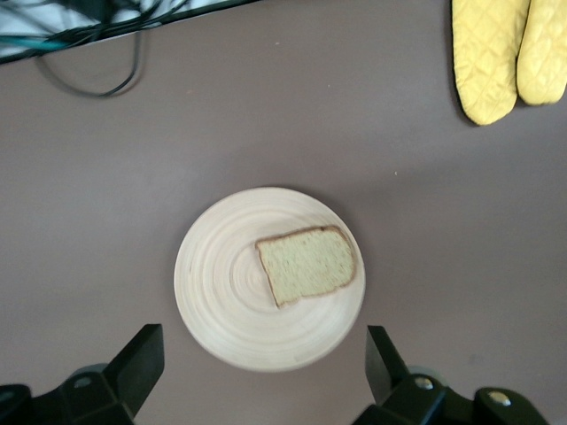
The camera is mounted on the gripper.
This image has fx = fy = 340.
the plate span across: 0.301 meters
